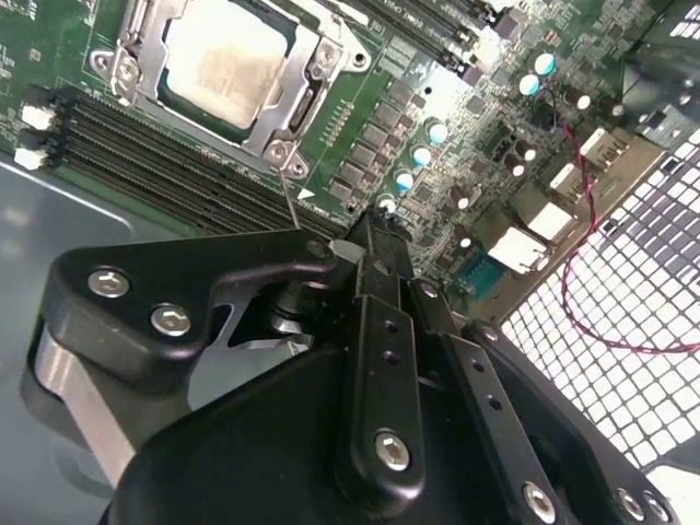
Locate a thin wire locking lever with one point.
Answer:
[289, 200]

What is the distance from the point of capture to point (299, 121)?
0.627ft

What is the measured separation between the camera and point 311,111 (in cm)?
18.9

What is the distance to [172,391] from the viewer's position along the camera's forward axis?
0.070 m

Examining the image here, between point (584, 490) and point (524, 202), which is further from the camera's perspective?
point (524, 202)

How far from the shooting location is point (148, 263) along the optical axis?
0.078 metres

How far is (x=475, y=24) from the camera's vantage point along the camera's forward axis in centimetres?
16.7

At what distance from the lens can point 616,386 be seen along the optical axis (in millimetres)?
142

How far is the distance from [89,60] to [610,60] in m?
0.220

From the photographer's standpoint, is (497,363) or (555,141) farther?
(555,141)

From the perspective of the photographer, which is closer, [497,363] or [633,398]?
[497,363]

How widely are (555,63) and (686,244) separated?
8.6 centimetres

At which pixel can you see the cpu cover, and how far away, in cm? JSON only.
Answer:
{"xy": [299, 113], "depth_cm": 18.8}

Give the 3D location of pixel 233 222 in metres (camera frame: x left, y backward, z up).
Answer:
(0.058, -0.221, 0.019)

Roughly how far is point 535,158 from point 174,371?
18.6 centimetres

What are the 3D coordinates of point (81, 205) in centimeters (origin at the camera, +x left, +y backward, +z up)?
(12.9, -20.8, 2.7)

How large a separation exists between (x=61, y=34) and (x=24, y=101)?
37 mm

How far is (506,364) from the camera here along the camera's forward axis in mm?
106

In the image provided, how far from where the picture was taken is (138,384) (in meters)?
0.067
